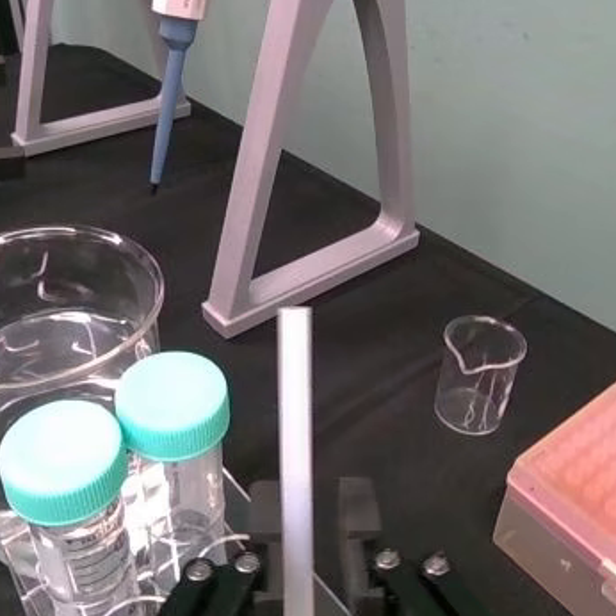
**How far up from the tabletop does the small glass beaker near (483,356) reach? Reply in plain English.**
The small glass beaker near (483,356) rises 4.9cm from the tabletop.

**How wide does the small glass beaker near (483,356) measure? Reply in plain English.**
The small glass beaker near (483,356) is approximately 3.5cm in width.

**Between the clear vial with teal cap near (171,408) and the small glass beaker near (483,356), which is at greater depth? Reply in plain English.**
Of the clear vial with teal cap near (171,408) and the small glass beaker near (483,356), the one sitting further away is the small glass beaker.

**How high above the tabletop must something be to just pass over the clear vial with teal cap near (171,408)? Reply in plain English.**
The top of the clear vial with teal cap near (171,408) is 12.4cm above the tabletop.

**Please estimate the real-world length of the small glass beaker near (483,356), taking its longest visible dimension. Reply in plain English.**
End to end, the small glass beaker near (483,356) spans about 6.0cm.

